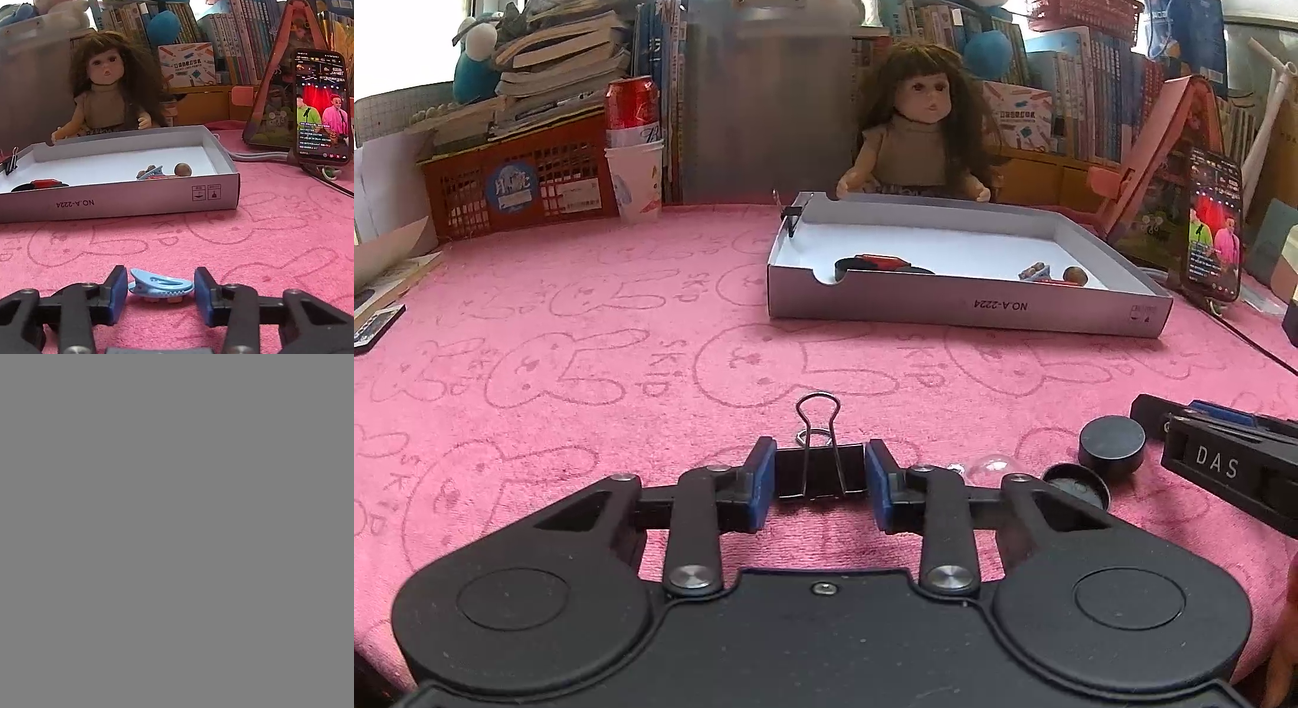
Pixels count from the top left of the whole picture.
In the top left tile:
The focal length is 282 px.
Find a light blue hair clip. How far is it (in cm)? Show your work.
Location: (161, 288)
Endpoints: (157, 299), (162, 275)
Span in the image = sqrt((162 - 157)**2 + (299 - 275)**2) = 25 px
Real span ~ 1.4 cm
Depth = focal length * real span / span in the image = 282 * 1.4 / 25 = 15.8 cm
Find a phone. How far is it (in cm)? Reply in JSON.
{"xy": [322, 108], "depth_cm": 30.9}
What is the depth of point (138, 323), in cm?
15.0
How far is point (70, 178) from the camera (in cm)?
37.0
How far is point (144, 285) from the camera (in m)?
0.151
